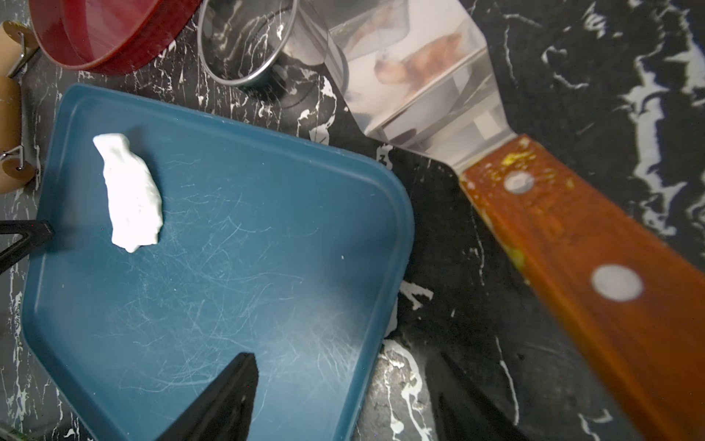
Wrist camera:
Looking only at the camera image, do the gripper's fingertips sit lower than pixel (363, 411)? No
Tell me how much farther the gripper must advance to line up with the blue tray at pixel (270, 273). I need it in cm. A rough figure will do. Approx. 6 cm
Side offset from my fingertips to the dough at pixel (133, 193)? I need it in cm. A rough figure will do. 17 cm left
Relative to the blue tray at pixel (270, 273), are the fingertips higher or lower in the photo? Lower
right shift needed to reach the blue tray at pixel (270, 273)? No
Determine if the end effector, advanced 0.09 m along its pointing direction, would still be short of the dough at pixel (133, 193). Yes
